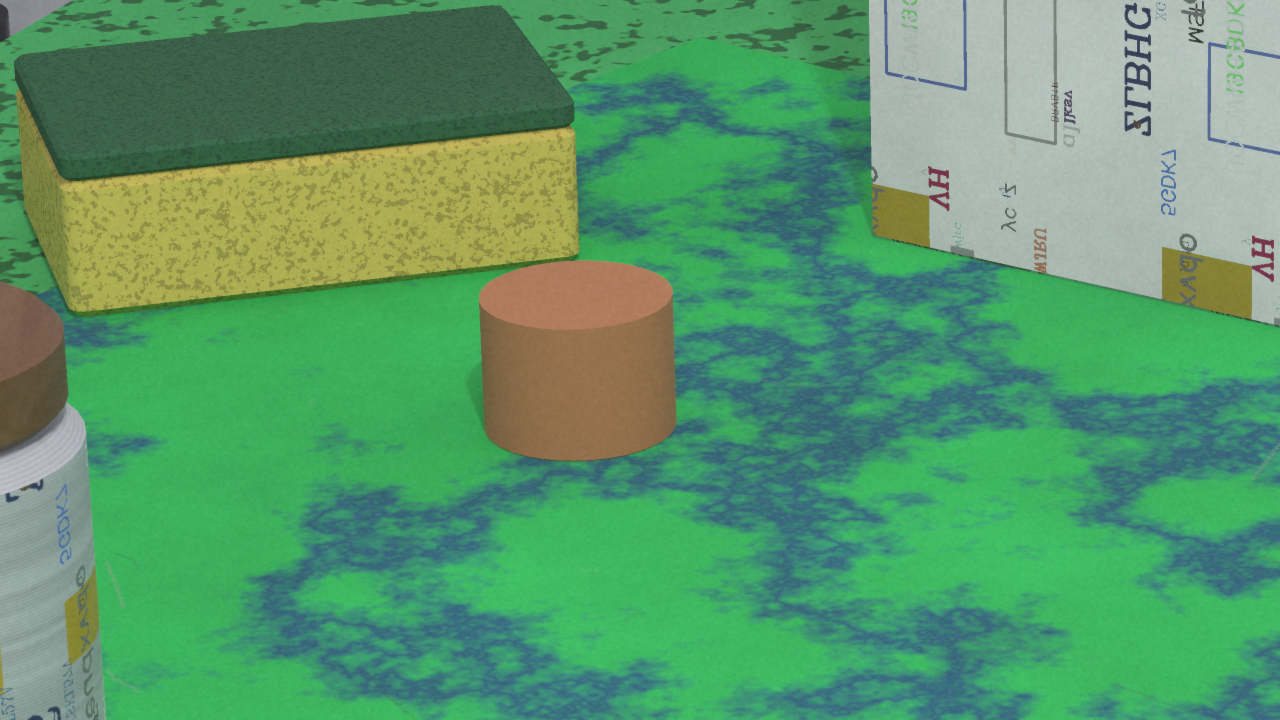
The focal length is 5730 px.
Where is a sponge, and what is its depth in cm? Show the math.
Location: (295, 159)
Endpoints: (23, 188), (574, 131)
Apparent size = √((574 - 23)² + (188 - 131)²) = 554 px
Physical size ≈ 12.5 cm
Distance = focal length · physical size / apparent size = 5730 · 12.5 / 554 = 129.3 cm
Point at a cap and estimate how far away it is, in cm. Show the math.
Location: (578, 360)
Endpoints: (482, 364), (674, 357)
Apparent size = √((674 - 482)² + (364 - 357)²) = 192 px
Physical size ≈ 3.8 cm
Distance = focal length · physical size / apparent size = 5730 · 3.8 / 192 = 113.4 cm
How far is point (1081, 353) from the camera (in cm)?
117.2
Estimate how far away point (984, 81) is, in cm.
120.7
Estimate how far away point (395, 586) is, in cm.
107.2
